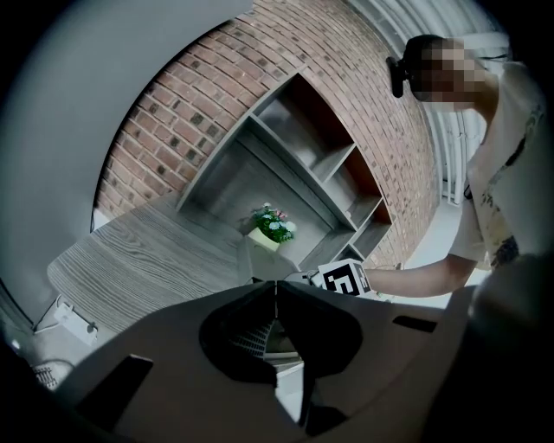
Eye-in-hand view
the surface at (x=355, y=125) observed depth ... 506 millimetres.
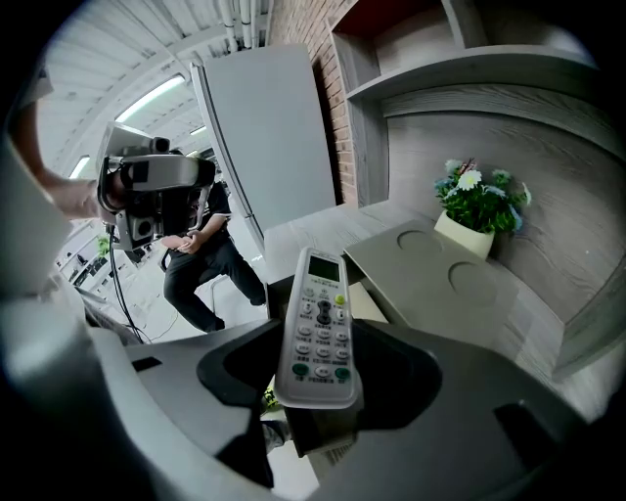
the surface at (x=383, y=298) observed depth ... 206 millimetres.
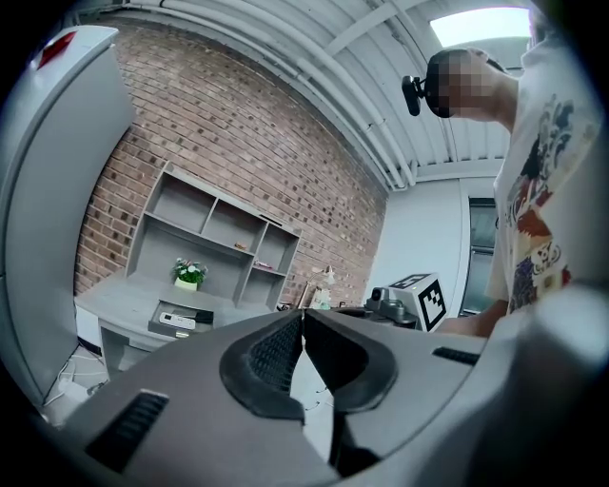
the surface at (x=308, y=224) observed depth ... 1182 millimetres.
